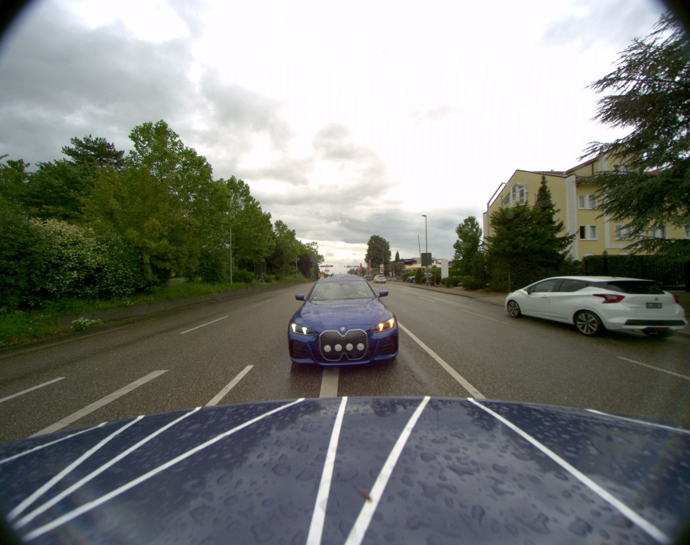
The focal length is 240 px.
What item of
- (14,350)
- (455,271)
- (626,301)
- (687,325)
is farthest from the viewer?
(455,271)

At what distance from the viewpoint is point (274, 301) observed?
53.6ft

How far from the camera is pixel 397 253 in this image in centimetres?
5543

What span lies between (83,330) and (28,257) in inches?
97.9

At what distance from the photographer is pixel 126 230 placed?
11847 millimetres

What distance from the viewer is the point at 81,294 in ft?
29.9

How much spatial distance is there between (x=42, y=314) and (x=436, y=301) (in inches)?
643

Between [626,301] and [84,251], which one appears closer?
[626,301]

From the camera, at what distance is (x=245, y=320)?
947 cm

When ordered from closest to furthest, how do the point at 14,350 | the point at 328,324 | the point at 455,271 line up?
the point at 328,324 → the point at 14,350 → the point at 455,271

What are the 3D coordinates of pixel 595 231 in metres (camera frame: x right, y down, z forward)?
(25.73, -4.18, 25.01)

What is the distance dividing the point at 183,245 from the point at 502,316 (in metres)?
14.9

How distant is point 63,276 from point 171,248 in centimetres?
449

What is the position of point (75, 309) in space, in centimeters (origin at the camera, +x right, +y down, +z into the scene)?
(-897, 123, 813)

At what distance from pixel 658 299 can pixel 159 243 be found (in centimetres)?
1651

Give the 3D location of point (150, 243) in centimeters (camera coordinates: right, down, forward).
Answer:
(-870, -129, 1097)

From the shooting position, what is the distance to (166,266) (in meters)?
11.5

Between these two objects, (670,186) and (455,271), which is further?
(455,271)

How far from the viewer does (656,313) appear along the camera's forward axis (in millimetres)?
4490

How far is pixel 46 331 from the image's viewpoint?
7.09 m

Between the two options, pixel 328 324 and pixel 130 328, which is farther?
pixel 130 328

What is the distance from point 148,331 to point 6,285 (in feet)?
11.7

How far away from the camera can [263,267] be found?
28.5 meters
